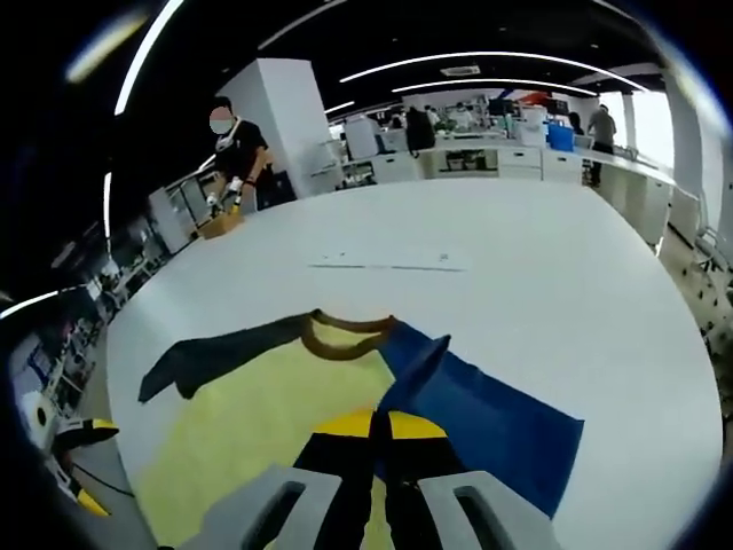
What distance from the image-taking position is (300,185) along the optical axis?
2536 mm

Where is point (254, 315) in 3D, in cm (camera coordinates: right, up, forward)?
(-21.6, -3.2, 39.3)

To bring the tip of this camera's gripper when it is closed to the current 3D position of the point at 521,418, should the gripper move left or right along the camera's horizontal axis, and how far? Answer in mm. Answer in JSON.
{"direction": "right", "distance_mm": 106}

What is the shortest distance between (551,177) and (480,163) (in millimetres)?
2630

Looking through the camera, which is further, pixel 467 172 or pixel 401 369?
pixel 467 172

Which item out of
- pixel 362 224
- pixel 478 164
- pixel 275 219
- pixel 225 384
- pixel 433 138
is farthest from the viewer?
pixel 478 164

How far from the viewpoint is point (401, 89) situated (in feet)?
13.171

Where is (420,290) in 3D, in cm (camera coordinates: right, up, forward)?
(6.3, 1.0, 33.9)

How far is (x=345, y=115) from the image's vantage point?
442.6 centimetres

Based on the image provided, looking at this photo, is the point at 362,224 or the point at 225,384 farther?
the point at 362,224

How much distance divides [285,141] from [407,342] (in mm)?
2936

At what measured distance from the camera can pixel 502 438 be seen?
0.144m

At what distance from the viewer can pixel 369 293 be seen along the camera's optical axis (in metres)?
0.363

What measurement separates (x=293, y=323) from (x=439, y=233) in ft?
1.061

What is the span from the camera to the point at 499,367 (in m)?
0.215

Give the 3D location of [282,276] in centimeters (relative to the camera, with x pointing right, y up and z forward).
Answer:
(-19.7, 4.3, 48.3)

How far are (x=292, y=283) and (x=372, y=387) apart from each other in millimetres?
299

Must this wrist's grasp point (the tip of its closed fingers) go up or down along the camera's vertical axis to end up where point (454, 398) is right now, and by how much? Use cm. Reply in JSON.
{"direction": "down", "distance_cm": 2.9}

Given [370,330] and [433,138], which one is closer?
[370,330]

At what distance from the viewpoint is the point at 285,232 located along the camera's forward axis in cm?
73.1

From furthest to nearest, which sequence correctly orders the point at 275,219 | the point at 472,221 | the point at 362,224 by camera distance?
1. the point at 275,219
2. the point at 362,224
3. the point at 472,221

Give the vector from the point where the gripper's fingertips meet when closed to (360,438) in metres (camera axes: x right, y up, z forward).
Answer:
(-0.017, 0.002, -0.047)

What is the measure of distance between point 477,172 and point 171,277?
14.547ft

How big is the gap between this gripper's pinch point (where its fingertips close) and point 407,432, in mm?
43

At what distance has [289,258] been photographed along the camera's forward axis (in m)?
0.545

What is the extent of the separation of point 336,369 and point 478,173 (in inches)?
171.70

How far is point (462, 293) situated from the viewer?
12.31 inches
